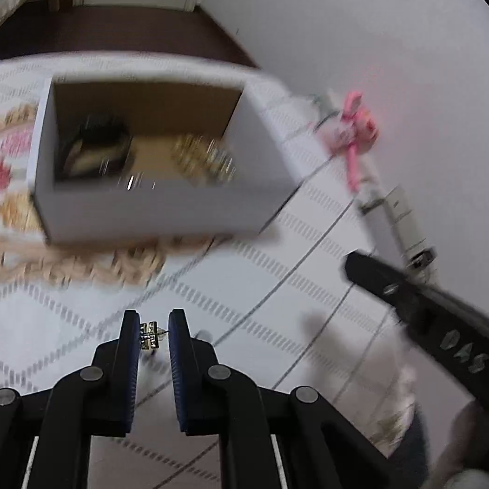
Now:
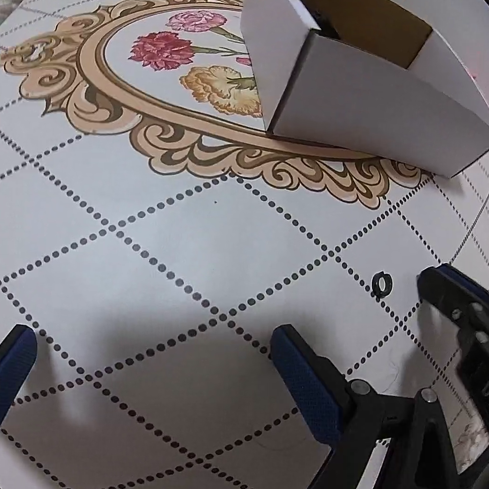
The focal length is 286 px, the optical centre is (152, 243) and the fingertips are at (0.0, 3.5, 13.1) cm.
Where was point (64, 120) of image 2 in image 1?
out of view
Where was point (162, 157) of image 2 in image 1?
out of view
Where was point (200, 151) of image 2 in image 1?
[2, 267]
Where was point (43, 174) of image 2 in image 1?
out of view
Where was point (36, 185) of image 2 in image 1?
out of view
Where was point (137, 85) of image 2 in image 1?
out of view
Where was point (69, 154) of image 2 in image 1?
out of view
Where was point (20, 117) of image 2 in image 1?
out of view
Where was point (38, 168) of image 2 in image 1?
out of view
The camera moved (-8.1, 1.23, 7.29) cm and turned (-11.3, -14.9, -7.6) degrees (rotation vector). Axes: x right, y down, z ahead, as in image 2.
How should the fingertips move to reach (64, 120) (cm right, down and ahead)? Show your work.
Same point in image 1: out of view, so can't triangulate
Depth ≈ 14.8 cm
Right of the camera ≈ -5.1 cm
Down from the camera ≈ -7.1 cm
Offset = (right, down, depth) - fingertips = (-5.1, -7.1, 14.8) - (0.0, 3.5, 13.1) = (-5.1, -10.6, 1.7) cm
Between the fingers? no
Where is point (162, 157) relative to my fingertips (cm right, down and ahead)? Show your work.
Same point in image 1: out of view, so can't triangulate
Depth ≈ 13.7 cm
Right of the camera ≈ 0.5 cm
Down from the camera ≈ -4.3 cm
Offset = (right, down, depth) - fingertips = (0.5, -4.3, 13.7) - (0.0, 3.5, 13.1) = (0.5, -7.8, 0.6) cm
Between the fingers? no
